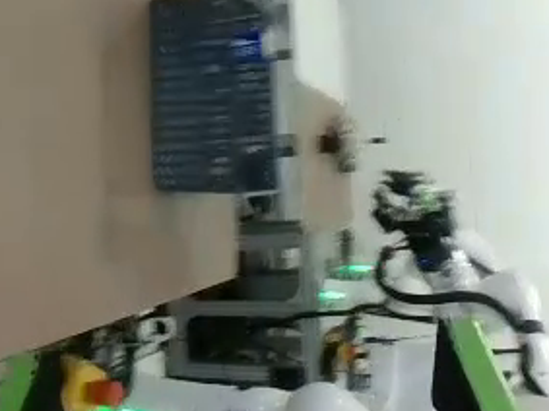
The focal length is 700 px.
what is distance of the spot at pixel (542, 138) to the camera

409 centimetres

Based on this photo, what's the distance between the spot at pixel (257, 361) and the spot at pixel (330, 346)?

32 centimetres

What is the Euclidean distance between the spot at pixel (305, 404) and the spot at pixel (437, 130)?

347 centimetres

Is the spot at pixel (369, 340) out past 800 centimetres from the camera? Reply YES or NO.

NO

Compute the depth of the spot at pixel (257, 361) in camera coordinates.

297 centimetres

What is the true 3D distance from the spot at pixel (369, 340) to the spot at pixel (113, 332)?

244 centimetres

